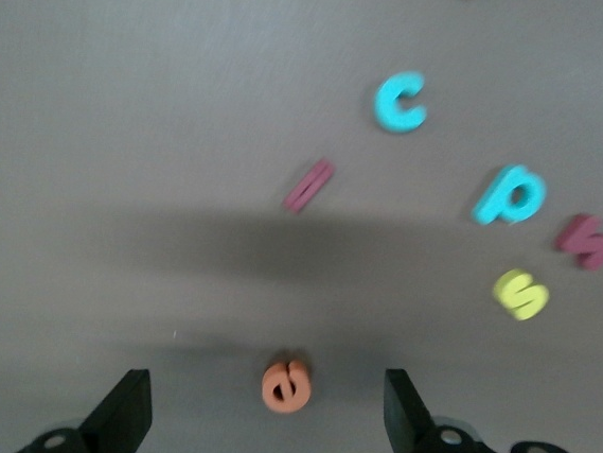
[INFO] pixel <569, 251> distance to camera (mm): 207
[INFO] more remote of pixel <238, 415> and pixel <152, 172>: pixel <238, 415>
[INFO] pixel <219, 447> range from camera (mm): 226
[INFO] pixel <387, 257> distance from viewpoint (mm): 208
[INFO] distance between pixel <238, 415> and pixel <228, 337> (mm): 47
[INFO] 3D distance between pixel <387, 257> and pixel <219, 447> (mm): 140
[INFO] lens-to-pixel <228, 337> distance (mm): 211
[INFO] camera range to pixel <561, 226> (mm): 211
